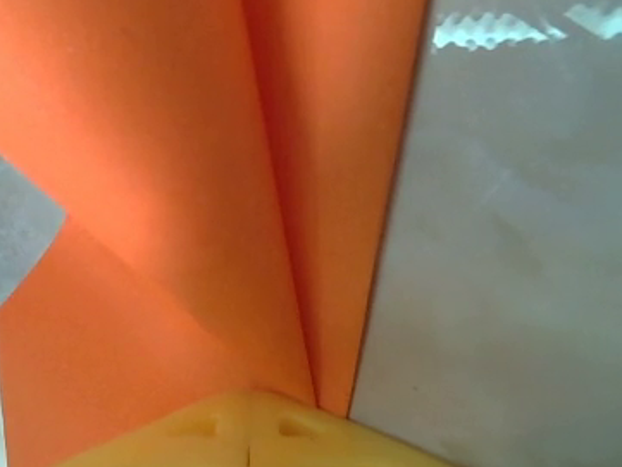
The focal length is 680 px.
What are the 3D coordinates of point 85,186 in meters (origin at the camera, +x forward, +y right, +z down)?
(0.076, -0.026, -0.005)

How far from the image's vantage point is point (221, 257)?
3.09 inches

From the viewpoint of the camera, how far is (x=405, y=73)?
0.063 metres

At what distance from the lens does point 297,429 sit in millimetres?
83

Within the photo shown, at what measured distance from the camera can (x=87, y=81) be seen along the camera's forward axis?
0.068 m

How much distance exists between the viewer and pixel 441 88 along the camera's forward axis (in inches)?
2.40

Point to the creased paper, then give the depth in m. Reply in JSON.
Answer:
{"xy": [216, 61], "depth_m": 0.070}

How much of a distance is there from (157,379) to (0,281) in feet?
0.255

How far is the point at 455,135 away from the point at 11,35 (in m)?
0.046

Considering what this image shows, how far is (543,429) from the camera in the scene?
0.066 metres

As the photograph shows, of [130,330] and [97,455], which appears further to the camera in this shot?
[130,330]

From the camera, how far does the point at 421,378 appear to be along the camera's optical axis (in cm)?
7.4

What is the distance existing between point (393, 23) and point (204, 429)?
0.169ft

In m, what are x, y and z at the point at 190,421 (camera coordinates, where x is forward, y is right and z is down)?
(0.083, -0.015, 0.022)

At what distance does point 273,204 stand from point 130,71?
2.2cm

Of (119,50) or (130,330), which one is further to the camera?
(130,330)

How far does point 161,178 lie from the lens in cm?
7.3
